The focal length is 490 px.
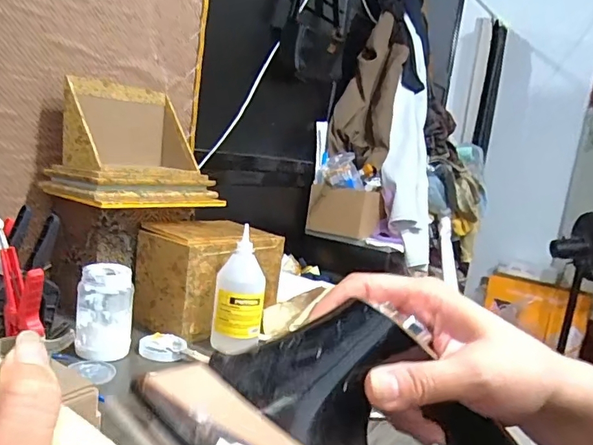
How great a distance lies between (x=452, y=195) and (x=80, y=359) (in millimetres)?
1476

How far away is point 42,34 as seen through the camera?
0.768m

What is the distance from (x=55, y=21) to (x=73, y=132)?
0.632 ft

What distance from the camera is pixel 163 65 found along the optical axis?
0.973 meters

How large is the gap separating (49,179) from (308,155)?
3.429ft

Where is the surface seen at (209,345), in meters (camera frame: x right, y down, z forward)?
(-0.142, 0.201, 0.773)

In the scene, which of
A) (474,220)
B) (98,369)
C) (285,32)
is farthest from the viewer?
(474,220)

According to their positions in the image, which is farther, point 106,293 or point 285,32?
point 285,32

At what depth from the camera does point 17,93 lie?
749mm

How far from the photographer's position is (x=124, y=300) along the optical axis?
2.151 feet

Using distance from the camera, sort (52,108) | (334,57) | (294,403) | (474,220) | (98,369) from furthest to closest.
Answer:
(474,220)
(334,57)
(52,108)
(98,369)
(294,403)

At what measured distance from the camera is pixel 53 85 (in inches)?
31.37

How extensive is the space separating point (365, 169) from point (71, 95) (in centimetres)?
103.5

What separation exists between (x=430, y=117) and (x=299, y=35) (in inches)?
23.84

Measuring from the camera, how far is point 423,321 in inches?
10.87

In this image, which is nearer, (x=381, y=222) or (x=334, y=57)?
(x=334, y=57)

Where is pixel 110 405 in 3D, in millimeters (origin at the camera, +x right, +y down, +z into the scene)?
(-78, 77, 193)

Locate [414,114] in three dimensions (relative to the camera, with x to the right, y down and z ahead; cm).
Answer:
(38.8, -36.2, 171.9)

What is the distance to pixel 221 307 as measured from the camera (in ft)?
2.380

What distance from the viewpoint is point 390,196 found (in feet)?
5.424

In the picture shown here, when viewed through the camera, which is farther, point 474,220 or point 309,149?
point 474,220

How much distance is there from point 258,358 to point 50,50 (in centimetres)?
77.0

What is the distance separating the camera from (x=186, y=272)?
738 mm
